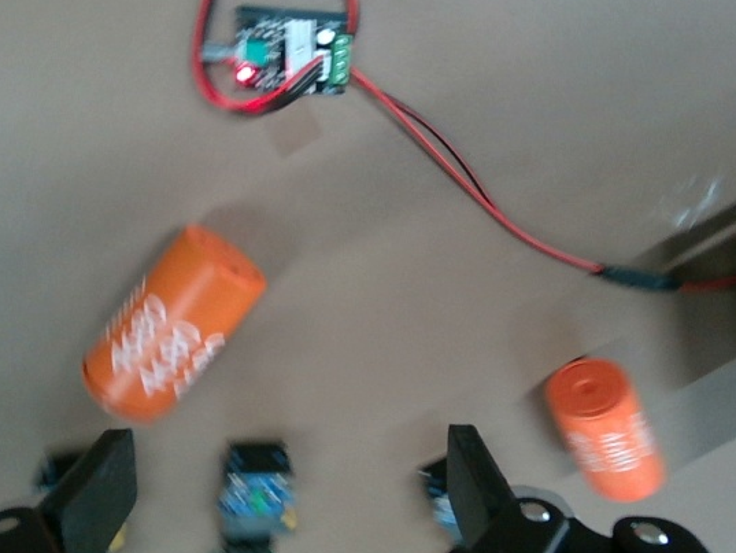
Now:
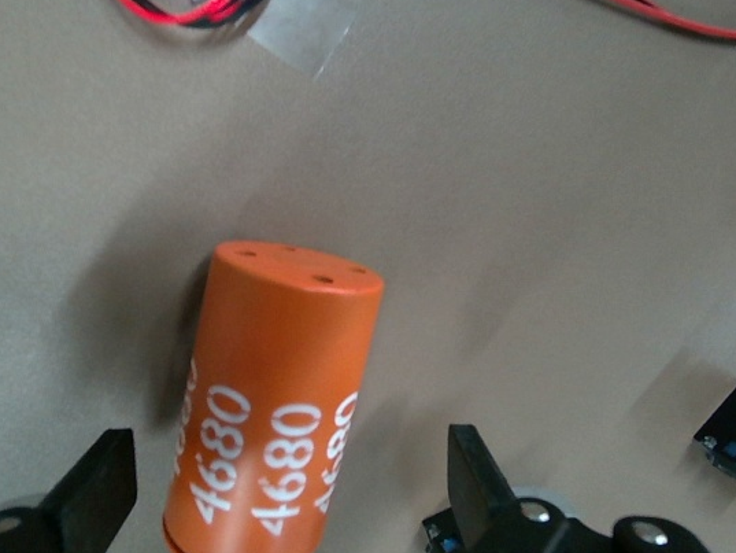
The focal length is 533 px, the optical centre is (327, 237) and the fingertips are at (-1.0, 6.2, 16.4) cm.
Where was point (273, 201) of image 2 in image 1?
[230, 213]
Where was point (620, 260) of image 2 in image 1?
[416, 337]
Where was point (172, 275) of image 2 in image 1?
[152, 228]
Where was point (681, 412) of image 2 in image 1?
[417, 447]
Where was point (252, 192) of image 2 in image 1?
[220, 204]
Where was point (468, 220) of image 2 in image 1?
[335, 273]
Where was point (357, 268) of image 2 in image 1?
[256, 270]
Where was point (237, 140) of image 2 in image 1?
[225, 173]
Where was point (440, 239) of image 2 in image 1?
[314, 277]
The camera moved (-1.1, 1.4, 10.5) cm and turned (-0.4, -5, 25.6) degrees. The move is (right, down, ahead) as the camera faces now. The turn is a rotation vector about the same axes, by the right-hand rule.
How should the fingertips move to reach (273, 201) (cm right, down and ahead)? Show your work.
In image 1: (230, 213)
Lens distortion: small
Corrected for the turn = (230, 213) rotated by (0.4, 5, -25.6) degrees = (274, 243)
Shift in y = 243 - 201 = 42 px
Pixels from centre = 243 - 237 = 6 px
Depth = (focal length * move down - pixels from centre * move ahead) / shift = (533 * 1.4 - 6 * 10.5) / 42 = (746.2 - 63) / 42 = 683.2 / 42 = 16.3 cm
Right of the camera = (x - centre x) * depth / focal length = (273 - 327) * 16.3 / 533 = -1.7 cm
Down from the camera = (y - centre y) * depth / focal length = (201 - 237) * 16.3 / 533 = -1.1 cm
Offset = (right, down, depth) - fingertips = (-1.7, -1.1, 16.3) - (-1.0, 6.2, 16.4) = (-0.7, -7.3, -0.1) cm
Between the fingers? no
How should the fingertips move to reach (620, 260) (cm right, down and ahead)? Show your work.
In image 1: (416, 337)
Lens distortion: small
Corrected for the turn = (416, 337) rotated by (0.4, 5, -25.6) degrees = (498, 276)
Shift in x = 498 - 620 = -122 px
Pixels from centre = 498 - 327 = 171 px
Depth = (focal length * move right - pixels from centre * move ahead) / shift = (533 * (-1.1) - 171 * 10.5) / (-122) = (-586.3 - 1795.5) / (-122) = -2381.8 / (-122) = 19.5 cm
Right of the camera = (x - centre x) * depth / focal length = (620 - 327) * 19.5 / 533 = 10.7 cm
Down from the camera = (y - centre y) * depth / focal length = (260 - 237) * 19.5 / 533 = 0.8 cm
Offset = (right, down, depth) - fingertips = (10.7, 0.8, 19.5) - (-1.0, 6.2, 16.4) = (11.7, -5.4, 3.1) cm
Between the fingers? no
